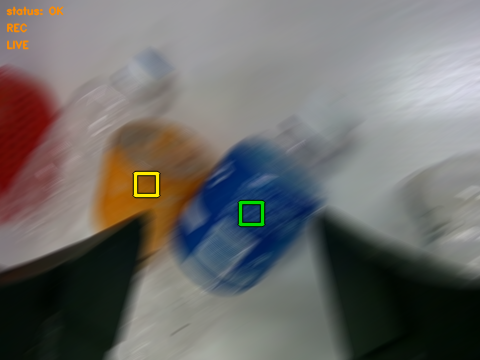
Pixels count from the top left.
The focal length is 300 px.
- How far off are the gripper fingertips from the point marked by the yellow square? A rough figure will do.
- Approx. 2 inches
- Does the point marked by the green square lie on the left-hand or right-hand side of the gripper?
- Right
